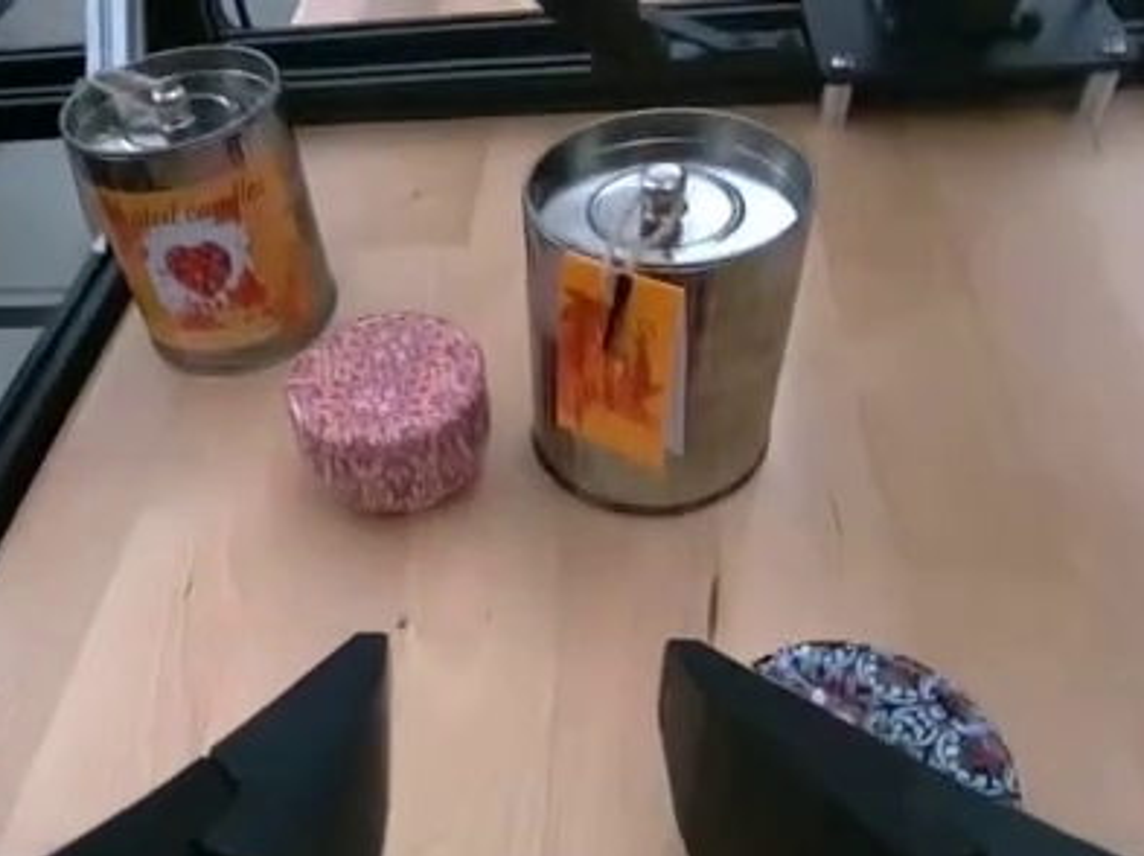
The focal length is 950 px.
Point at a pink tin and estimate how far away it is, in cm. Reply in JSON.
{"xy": [388, 414], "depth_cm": 27.6}
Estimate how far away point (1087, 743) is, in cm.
22.8
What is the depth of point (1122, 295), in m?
0.33
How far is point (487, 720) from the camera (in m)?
0.25
